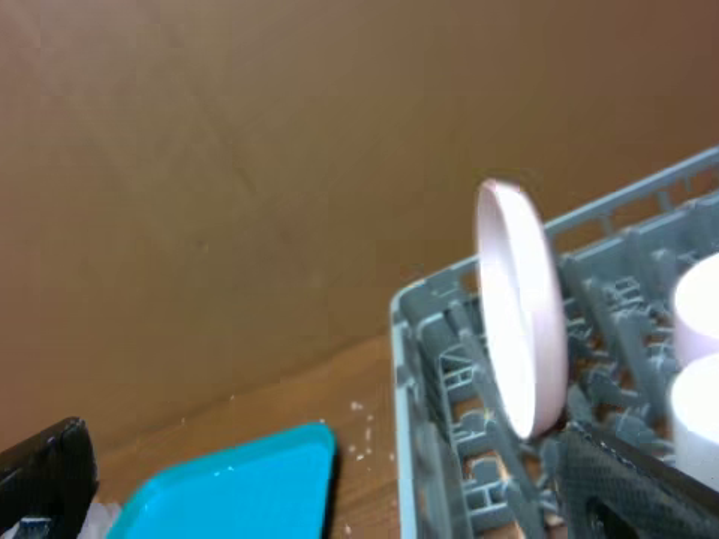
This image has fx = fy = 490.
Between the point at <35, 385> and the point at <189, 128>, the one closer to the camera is the point at <189, 128>.
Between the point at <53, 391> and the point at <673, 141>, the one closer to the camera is the point at <673, 141>.
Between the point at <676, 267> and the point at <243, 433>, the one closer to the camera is the point at <676, 267>.
